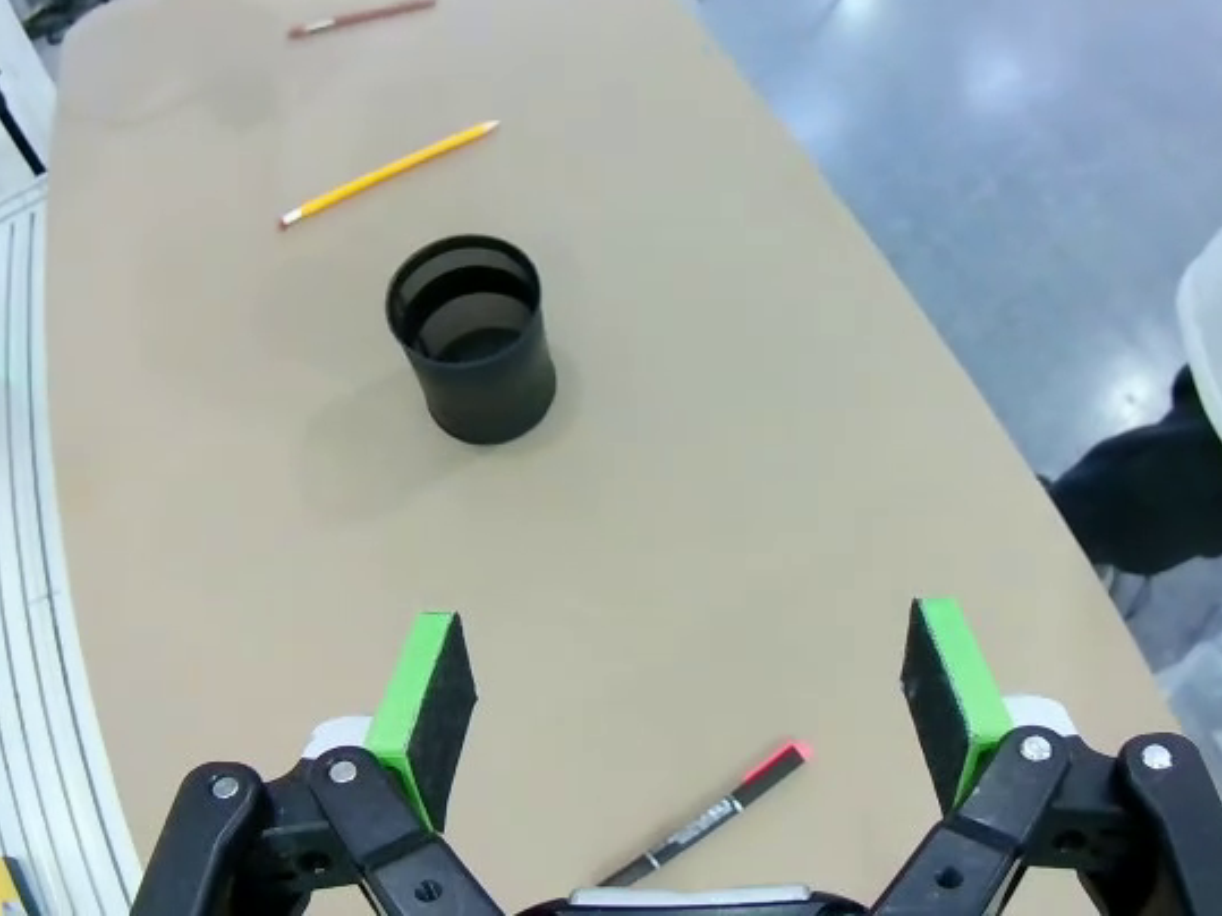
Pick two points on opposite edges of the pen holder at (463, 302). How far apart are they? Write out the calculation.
Actual size: about 12.3 cm
Opposite edges: (448, 238), (499, 443)
Size in pixels = sqrt((499 - 448)^2 + (443 - 238)^2) = 211 px
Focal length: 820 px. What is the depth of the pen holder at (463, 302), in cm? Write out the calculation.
Distance = focal length * actual size / size in pixels = 820 * 12.3 / 211 = 47.8 cm
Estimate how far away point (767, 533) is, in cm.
47.1
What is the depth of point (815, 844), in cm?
39.2
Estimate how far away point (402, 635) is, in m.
0.432
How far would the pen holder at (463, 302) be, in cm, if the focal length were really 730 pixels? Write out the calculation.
Distance = focal length * actual size / size in pixels = 730 * 12.3 / 211 = 42.6 cm
